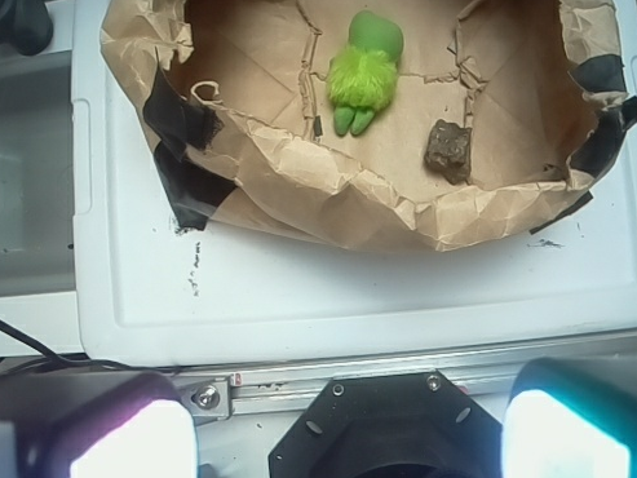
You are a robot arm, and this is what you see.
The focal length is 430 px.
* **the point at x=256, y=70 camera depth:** 30 cm
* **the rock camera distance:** 28 cm
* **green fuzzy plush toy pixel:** x=363, y=71
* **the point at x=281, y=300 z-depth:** 28 cm
